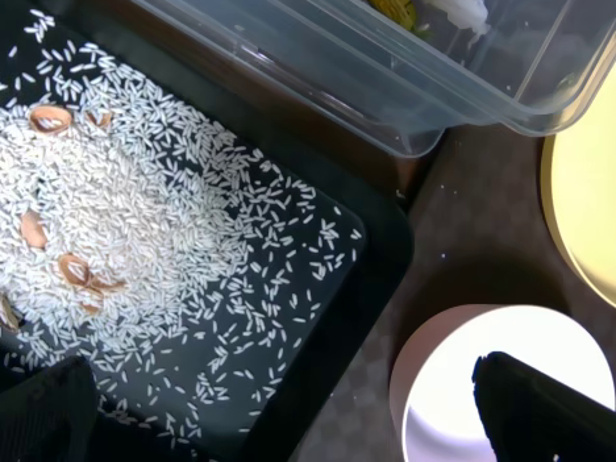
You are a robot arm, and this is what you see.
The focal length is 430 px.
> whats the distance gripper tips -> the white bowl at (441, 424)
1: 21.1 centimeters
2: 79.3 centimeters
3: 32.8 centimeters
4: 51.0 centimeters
1: 21.1 centimeters
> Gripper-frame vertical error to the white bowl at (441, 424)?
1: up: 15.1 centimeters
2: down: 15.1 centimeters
2: down: 15.1 centimeters
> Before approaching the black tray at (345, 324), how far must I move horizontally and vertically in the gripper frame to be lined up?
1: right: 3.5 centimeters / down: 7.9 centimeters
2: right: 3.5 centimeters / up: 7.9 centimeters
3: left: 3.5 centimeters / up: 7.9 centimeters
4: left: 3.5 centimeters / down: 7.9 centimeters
1: right: 3.5 centimeters / down: 7.9 centimeters
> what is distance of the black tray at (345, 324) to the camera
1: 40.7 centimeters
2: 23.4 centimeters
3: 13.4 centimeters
2: 23.4 centimeters
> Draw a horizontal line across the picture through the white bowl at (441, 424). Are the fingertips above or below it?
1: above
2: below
1: above
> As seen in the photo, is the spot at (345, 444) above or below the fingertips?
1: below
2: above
1: below
